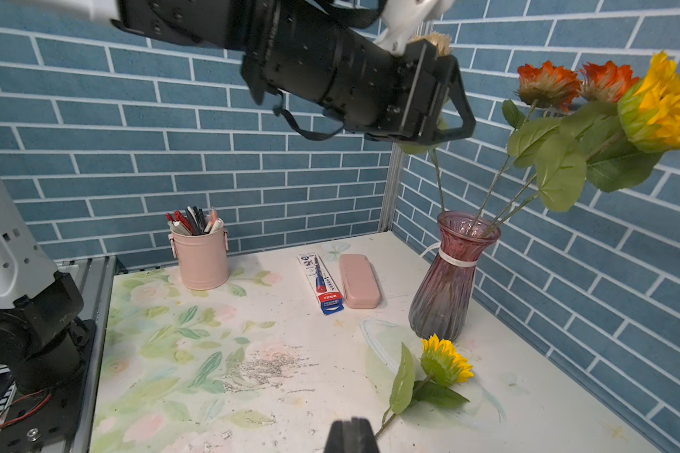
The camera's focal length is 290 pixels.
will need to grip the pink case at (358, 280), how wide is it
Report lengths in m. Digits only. 0.079
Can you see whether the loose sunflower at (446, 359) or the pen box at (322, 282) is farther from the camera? pen box
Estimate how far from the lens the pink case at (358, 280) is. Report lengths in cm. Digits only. 64.4
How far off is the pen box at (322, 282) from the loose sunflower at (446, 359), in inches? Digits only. 11.7
